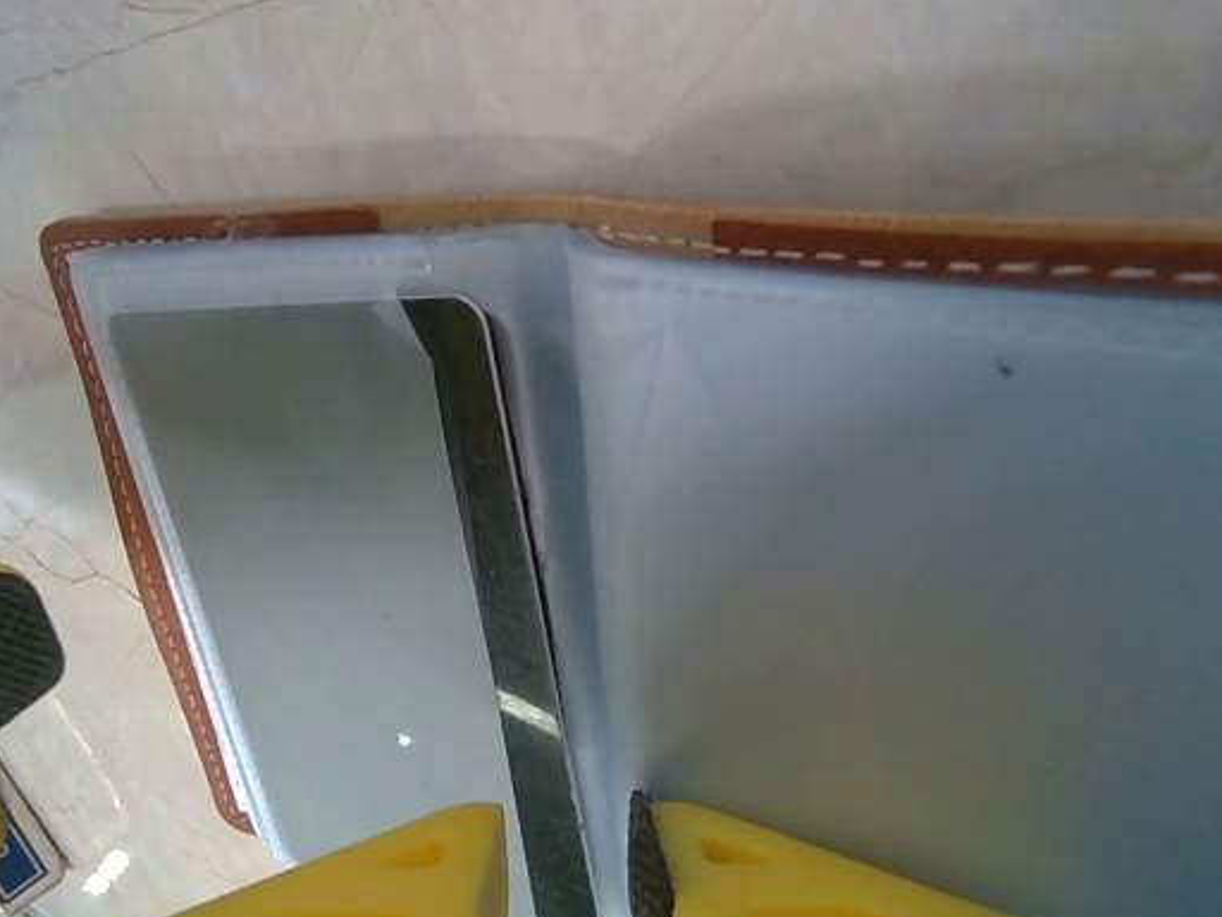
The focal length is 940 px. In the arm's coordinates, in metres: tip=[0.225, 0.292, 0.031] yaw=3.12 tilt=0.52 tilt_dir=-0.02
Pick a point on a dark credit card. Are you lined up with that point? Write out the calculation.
Dark credit card: pixel (509, 614)
Where the gripper would land: (612, 794)
Gap right in the image: about -0.011 m
Gap up in the image: about 0.020 m
Image right, in the arm's axes = (cos(yaw), sin(yaw)) = (cos(3.12), sin(3.12)) = (-1.000, 0.022)
Image up, in the arm's axes = (-sin(yaw), cos(yaw)) = (-0.022, -1.000)
Move = gap right * image right + gap up * image up = -0.011 * (-1.000, 0.022) + 0.020 * (-0.022, -1.000) = (0.011, -0.020) m
Goal = tip + move = (0.225, 0.292) + (0.011, -0.020) = (0.236, 0.272) m
Distance to move = sqrt(0.011^2 + (-0.020)^2) = 0.023 m
Lined up (within 0.02 m)? 0.023 >= 0.02, so no
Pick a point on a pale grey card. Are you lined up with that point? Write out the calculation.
Pale grey card: pixel (318, 567)
Where the gripper would land: (612, 794)
Gap right in the image: about -0.038 m
Gap up in the image: about 0.018 m
Image right, in the arm's axes = (cos(yaw), sin(yaw)) = (cos(3.12), sin(3.12)) = (-1.000, 0.022)
Image up, in the arm's axes = (-sin(yaw), cos(yaw)) = (-0.022, -1.000)
Move = gap right * image right + gap up * image up = -0.038 * (-1.000, 0.022) + 0.018 * (-0.022, -1.000) = (0.038, -0.019) m
Goal = tip + move = (0.225, 0.292) + (0.038, -0.019) = (0.263, 0.273) m
Distance to move = sqrt(0.038^2 + (-0.019)^2) = 0.042 m
Lined up (within 0.02 m)? 0.042 >= 0.02, so no
